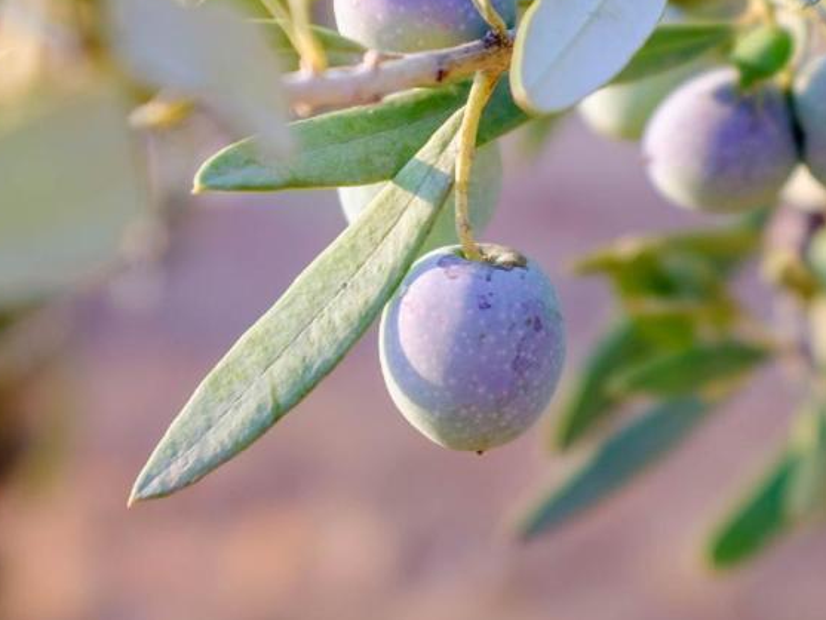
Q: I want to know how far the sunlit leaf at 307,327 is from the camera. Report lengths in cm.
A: Somewhere near 22.3 centimetres.
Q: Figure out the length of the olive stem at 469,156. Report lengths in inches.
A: My estimate is 0.7 inches.
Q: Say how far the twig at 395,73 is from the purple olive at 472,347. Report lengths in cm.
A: I get 2.8 centimetres.
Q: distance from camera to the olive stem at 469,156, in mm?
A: 220 millimetres from the camera.
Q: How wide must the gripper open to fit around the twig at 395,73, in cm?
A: I'd say 0.3 centimetres.
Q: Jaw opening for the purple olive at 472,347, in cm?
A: roughly 1.9 centimetres
